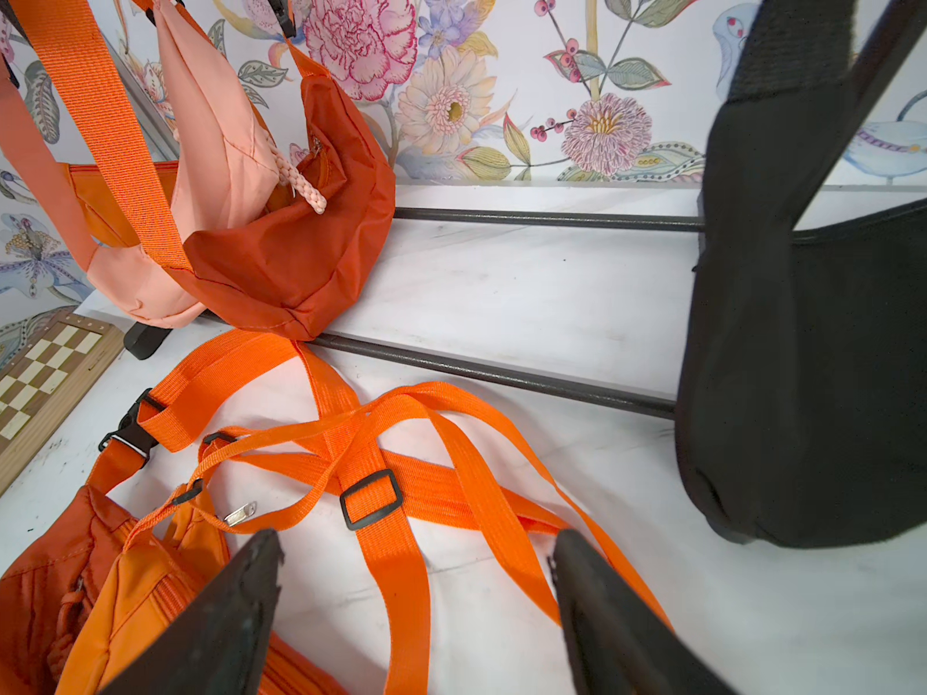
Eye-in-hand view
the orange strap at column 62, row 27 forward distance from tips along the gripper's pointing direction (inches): 7.7
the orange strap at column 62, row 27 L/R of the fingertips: left
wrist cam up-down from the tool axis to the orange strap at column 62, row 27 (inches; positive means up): 5.2
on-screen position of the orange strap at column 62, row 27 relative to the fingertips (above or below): above
